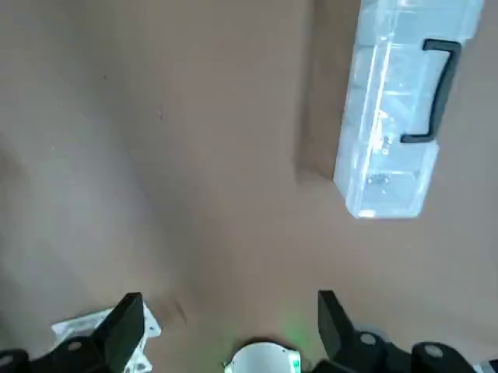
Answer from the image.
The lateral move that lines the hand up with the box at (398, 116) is 8.3in right.
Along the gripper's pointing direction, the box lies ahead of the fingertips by 10.7in.
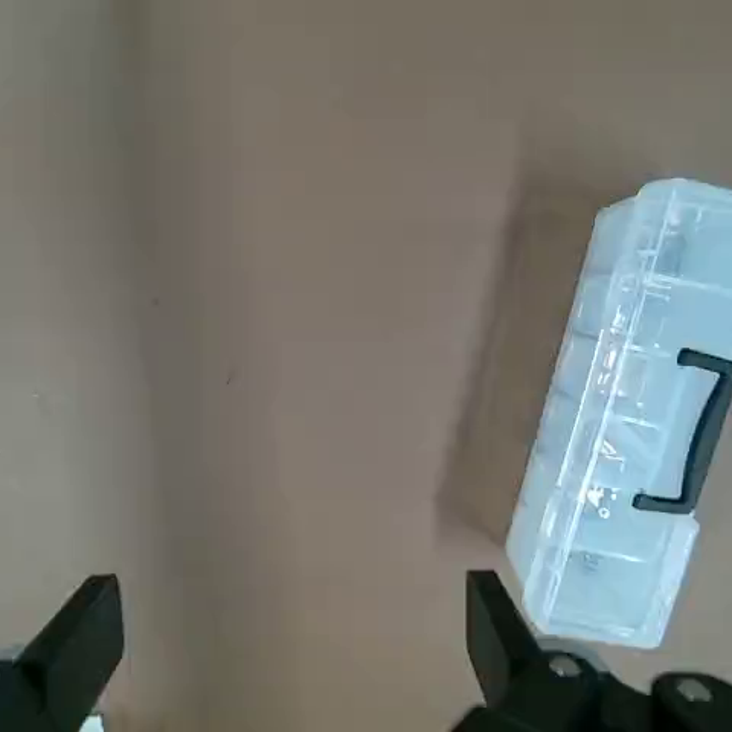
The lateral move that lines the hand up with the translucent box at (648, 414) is 10.1in right.
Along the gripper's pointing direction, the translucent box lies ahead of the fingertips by 12.0in.
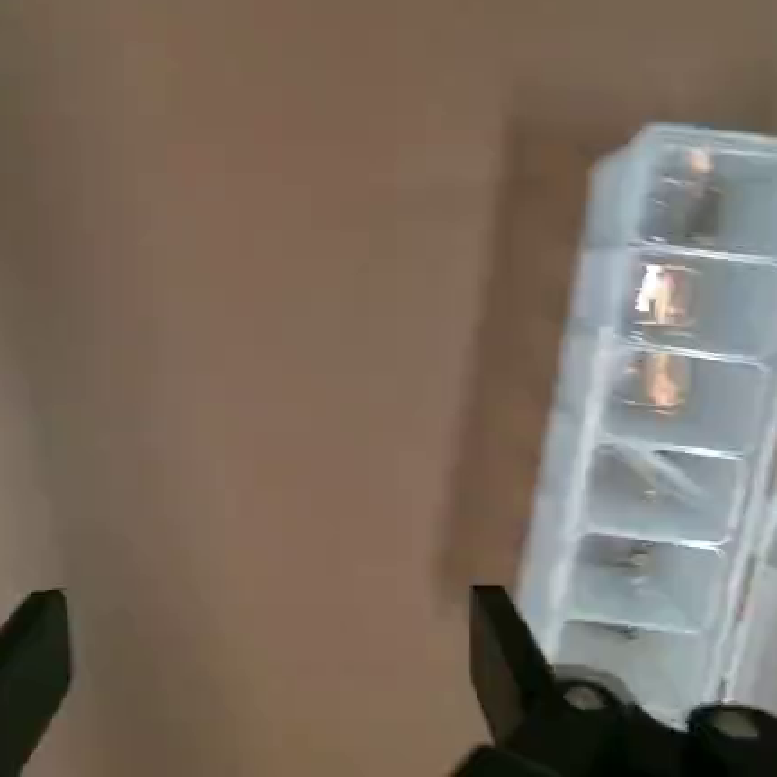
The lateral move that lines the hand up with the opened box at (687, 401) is 9.9in right.
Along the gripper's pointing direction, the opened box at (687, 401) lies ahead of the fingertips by 11.6in.
